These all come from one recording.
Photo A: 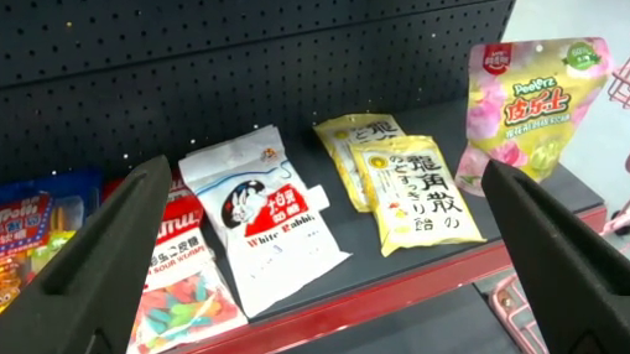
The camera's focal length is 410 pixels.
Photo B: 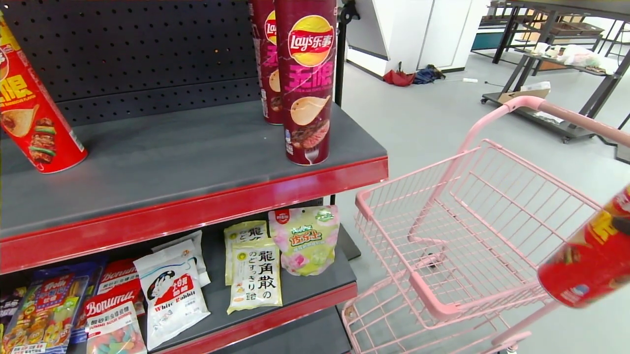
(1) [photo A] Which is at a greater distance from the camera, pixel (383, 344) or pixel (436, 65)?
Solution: pixel (383, 344)
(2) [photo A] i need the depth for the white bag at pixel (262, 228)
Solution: about 46.8 centimetres
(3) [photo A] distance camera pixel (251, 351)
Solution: about 43.1 centimetres
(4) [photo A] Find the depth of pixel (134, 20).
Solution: about 45.3 centimetres
